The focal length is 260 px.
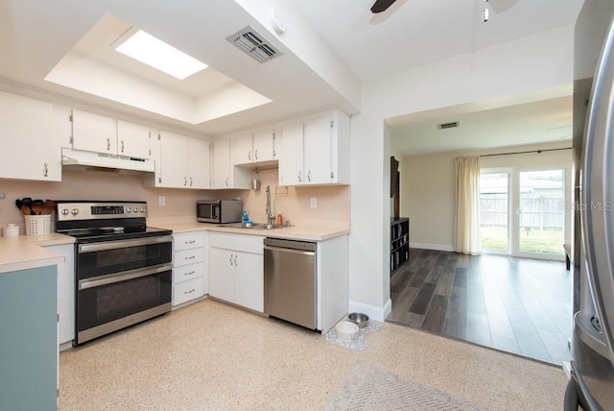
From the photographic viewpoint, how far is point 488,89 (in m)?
2.09

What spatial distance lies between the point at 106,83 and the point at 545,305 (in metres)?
5.20

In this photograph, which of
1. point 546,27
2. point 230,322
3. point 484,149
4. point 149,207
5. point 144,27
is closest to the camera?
point 144,27

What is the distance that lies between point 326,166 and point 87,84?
226 centimetres

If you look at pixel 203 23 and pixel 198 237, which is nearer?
pixel 203 23

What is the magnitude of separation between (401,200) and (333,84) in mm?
5189

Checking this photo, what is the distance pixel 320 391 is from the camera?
169cm

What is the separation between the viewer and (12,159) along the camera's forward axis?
6.76 feet

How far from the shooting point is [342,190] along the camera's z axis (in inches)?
113

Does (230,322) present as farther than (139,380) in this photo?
Yes

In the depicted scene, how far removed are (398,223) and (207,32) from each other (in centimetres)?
410

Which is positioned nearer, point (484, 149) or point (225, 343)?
point (225, 343)

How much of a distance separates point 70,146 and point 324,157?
2377mm

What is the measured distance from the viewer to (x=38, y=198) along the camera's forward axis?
2.43m

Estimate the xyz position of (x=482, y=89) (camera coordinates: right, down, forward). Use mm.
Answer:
(1437, -949, 2111)

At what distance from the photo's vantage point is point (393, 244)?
4.45 metres

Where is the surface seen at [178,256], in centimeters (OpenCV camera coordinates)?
(-141, 56, 283)

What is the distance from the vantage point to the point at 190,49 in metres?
1.69

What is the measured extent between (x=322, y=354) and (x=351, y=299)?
84 centimetres

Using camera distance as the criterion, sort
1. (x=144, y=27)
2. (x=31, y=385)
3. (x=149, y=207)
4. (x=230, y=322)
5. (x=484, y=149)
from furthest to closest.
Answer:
(x=484, y=149) > (x=149, y=207) > (x=230, y=322) > (x=144, y=27) > (x=31, y=385)

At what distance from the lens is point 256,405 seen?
61.7 inches

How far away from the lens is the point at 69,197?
8.52 feet

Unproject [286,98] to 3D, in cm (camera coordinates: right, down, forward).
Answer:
(-19, -99, 237)
